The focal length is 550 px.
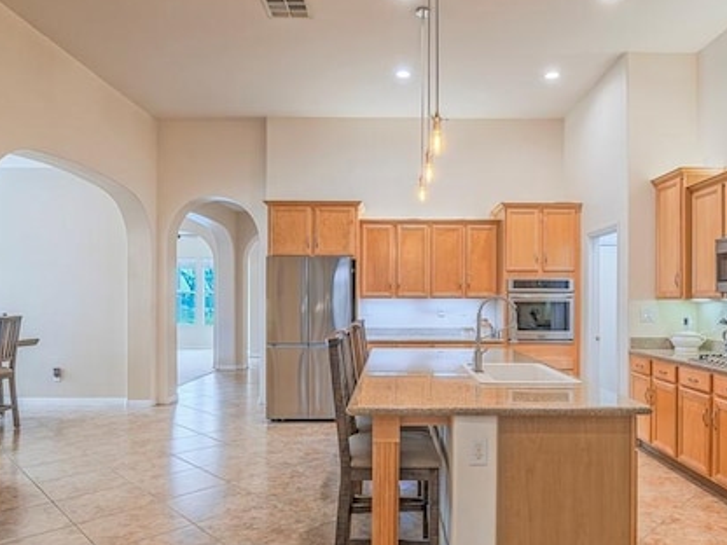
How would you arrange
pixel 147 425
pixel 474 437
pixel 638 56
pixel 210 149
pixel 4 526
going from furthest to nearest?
pixel 210 149, pixel 147 425, pixel 638 56, pixel 4 526, pixel 474 437

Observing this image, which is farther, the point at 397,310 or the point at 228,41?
the point at 397,310

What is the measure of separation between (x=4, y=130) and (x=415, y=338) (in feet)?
13.1

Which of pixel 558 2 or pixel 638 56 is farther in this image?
pixel 638 56

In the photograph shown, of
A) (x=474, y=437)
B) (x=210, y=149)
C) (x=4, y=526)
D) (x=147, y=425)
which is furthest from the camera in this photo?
(x=210, y=149)

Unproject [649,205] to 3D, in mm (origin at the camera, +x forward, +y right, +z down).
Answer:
(4527, 2429, -567)

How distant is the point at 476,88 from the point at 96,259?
4.73 m

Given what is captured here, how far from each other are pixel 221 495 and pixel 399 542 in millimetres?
1760

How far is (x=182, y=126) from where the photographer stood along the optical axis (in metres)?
6.71

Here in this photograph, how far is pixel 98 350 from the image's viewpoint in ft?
21.9

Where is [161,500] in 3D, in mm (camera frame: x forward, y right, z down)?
(3576, -1283, 1467)

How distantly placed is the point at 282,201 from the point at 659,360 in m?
3.89

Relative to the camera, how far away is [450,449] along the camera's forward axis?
7.42 ft

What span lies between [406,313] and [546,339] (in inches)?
64.3

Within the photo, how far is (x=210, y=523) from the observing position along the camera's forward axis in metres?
3.19

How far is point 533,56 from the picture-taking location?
185 inches

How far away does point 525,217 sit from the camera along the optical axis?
18.7 ft

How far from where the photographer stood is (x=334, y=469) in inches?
160

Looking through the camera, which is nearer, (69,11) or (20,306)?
(69,11)

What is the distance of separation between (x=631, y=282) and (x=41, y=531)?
4.48m

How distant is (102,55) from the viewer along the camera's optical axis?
4958 millimetres

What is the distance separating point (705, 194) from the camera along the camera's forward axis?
3948 mm

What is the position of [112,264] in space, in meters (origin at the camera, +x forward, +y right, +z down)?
(6.75, -2.92, -0.08)
